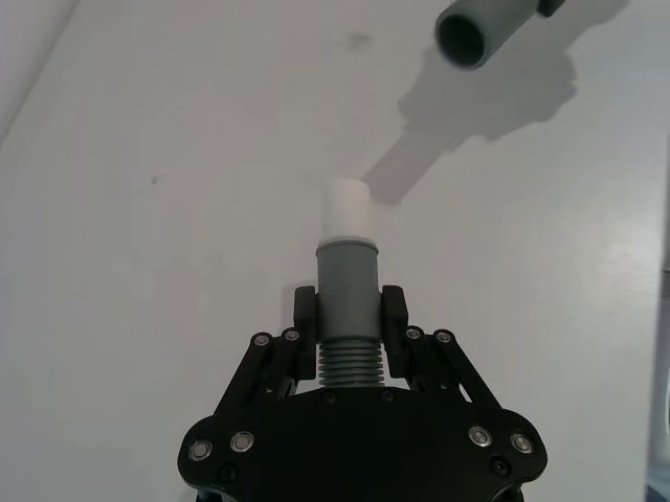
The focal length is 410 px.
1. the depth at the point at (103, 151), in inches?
12.2
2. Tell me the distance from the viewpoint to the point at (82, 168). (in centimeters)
30.6
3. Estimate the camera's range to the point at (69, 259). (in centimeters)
27.7
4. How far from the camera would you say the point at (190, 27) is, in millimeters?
352
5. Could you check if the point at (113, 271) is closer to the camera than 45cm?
yep
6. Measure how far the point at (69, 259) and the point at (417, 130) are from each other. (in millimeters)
254
